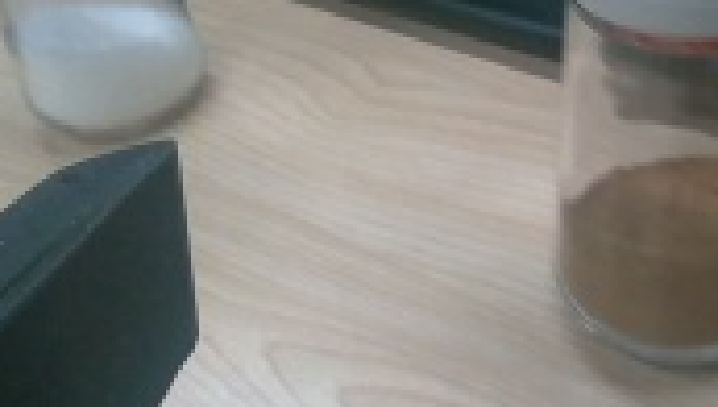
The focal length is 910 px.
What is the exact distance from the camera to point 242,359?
23.4cm

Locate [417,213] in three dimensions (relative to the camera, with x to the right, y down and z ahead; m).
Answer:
(0.018, 0.003, 0.262)

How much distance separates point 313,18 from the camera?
357 millimetres

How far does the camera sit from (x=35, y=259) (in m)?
0.075

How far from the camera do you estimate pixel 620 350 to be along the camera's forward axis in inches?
8.26

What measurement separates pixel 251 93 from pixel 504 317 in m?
0.140

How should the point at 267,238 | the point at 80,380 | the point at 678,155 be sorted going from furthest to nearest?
1. the point at 267,238
2. the point at 678,155
3. the point at 80,380

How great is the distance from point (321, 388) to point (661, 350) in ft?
0.262

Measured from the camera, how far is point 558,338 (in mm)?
218

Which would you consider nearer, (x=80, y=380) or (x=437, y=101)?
(x=80, y=380)

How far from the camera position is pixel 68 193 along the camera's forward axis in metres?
0.086

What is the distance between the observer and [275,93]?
0.322 meters

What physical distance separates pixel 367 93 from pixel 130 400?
0.233m

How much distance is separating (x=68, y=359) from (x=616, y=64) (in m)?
0.115

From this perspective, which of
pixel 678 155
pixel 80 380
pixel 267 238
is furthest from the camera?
pixel 267 238

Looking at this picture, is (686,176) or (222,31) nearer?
(686,176)

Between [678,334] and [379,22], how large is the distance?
0.194 meters

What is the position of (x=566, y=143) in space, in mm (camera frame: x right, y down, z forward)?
(44, -13, 189)

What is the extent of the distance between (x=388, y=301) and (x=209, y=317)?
4.6 cm

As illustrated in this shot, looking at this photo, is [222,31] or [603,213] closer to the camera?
[603,213]

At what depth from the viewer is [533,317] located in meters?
0.224

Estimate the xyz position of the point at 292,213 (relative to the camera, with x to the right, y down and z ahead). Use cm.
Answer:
(-1.8, 0.3, 27.2)

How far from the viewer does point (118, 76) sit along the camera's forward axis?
0.981ft
